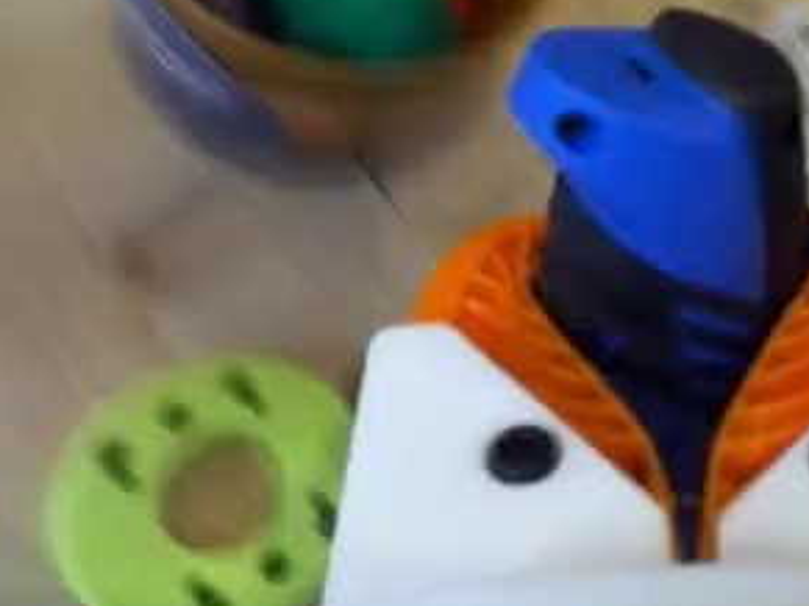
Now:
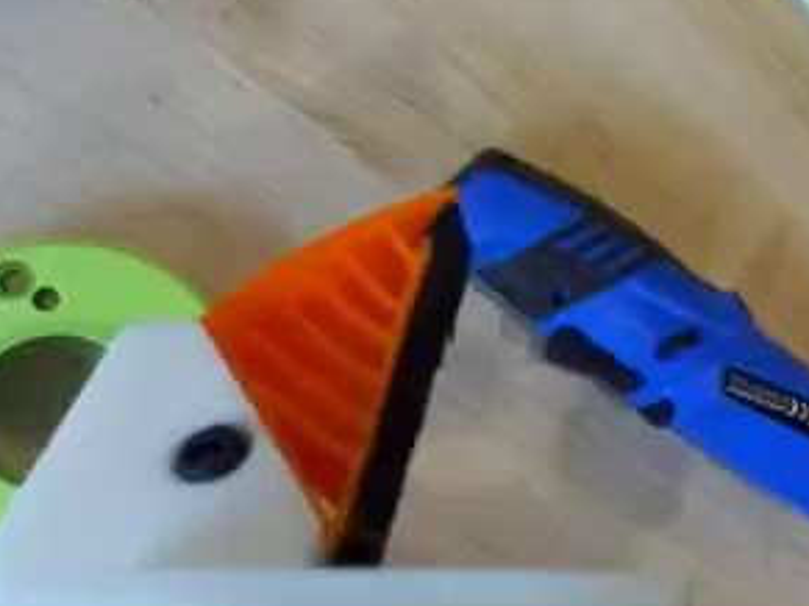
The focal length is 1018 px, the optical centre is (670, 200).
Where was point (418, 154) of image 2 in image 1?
hidden
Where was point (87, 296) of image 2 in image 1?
[299, 419]
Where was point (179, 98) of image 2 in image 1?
[399, 288]
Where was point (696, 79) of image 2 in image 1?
hidden
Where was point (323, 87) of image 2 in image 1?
hidden
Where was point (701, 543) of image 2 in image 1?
out of view
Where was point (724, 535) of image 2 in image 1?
out of view
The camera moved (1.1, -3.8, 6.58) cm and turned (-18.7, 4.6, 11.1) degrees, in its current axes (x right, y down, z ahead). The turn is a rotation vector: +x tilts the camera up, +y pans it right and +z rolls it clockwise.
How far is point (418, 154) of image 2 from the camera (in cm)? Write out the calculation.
Match in image 1: hidden, so can't triangulate
Depth ≈ 34.6 cm
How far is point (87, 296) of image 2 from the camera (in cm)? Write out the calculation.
Match in image 1: (299, 419)
Lens distortion: small
With the camera's turn undone = (299, 419) rotated by (18.7, -4.6, -11.1) degrees = (233, 162)
Shift in x = 233 - 87 = 146 px
Pixels from centre = 233 - 670 = -437 px
Depth = (focal length * move right - pixels from centre * move ahead) / shift = (1018 * 1.1 - (-437) * 6.58) / 146 = (1119.8 - (-2875.46)) / 146 = 3995.26 / 146 = 27.4 cm
